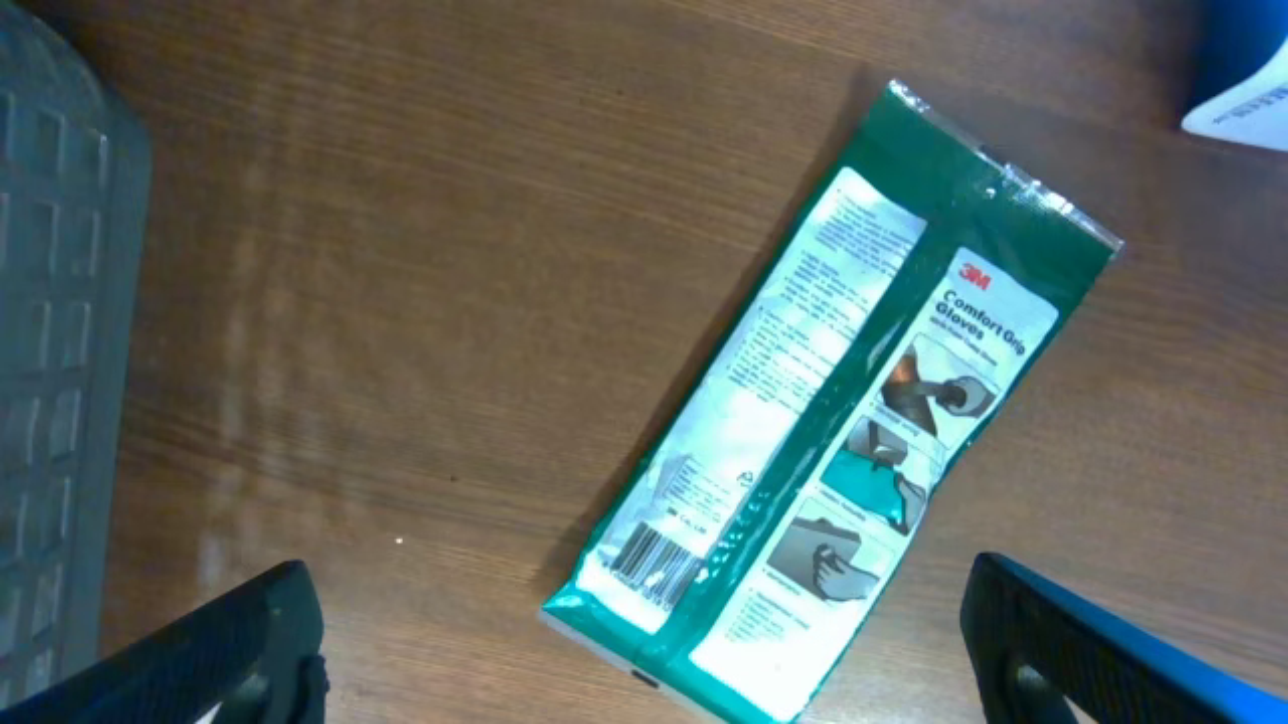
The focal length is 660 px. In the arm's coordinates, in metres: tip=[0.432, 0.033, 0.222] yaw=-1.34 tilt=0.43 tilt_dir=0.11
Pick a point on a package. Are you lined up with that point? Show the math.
Package: pixel (932, 272)
Where the gripper would land: (620, 415)
Offset right in the picture ≈ 0.153 m
Offset up in the picture ≈ 0.072 m
Picture right, in the arm's axes = (cos(yaw), sin(yaw)) = (cos(-1.34), sin(-1.34)) = (0.229, -0.973)
Picture up, in the arm's axes = (-sin(yaw), cos(yaw)) = (0.973, 0.229)
Move = offset right × picture right + offset up × picture up = 0.153 × (0.229, -0.973) + 0.072 × (0.973, 0.229) = (0.105, -0.132) m
New position = tip + move = (0.432, 0.033) + (0.105, -0.132) = (0.537, -0.099) m
Distance to move = √(0.105² + (-0.132)²) = 0.169 m
Lined up (within 0.02 m)? 0.169 ≥ 0.02, so no
